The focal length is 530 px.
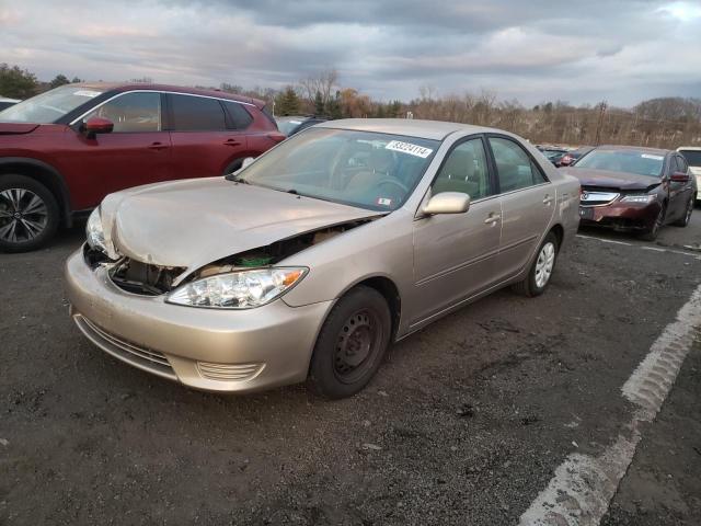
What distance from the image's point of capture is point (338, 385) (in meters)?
2.99

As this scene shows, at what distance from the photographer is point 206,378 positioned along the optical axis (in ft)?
8.45

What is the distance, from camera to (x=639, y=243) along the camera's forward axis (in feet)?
27.6

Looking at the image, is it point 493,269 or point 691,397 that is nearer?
point 691,397

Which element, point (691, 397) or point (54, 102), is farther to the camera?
point (54, 102)

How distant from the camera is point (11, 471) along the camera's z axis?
2314 millimetres

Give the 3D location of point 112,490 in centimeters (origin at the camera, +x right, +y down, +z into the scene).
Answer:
(-102, 97, 227)

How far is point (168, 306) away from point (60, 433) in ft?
2.70

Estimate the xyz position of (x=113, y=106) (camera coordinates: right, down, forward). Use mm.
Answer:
(-2564, -1688, 5734)

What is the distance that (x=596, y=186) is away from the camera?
28.4 ft

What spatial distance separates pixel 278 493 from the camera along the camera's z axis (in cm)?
234

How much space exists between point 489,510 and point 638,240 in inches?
303

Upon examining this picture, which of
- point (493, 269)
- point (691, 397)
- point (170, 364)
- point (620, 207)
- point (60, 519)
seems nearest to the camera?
point (60, 519)

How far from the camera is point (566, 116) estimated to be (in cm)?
6400

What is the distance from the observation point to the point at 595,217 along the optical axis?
8.55 metres

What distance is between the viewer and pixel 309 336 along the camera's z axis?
105 inches

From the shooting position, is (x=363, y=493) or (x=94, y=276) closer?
(x=363, y=493)

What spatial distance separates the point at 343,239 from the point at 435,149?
1.23 meters

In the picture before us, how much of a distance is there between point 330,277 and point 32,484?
1.59 m

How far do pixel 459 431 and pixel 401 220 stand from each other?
1.25 m

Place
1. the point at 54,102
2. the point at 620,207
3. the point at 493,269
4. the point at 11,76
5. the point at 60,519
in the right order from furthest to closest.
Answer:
the point at 11,76
the point at 620,207
the point at 54,102
the point at 493,269
the point at 60,519

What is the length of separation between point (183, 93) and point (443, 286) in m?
4.36

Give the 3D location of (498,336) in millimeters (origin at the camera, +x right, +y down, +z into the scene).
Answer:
(1194, 595, 4266)
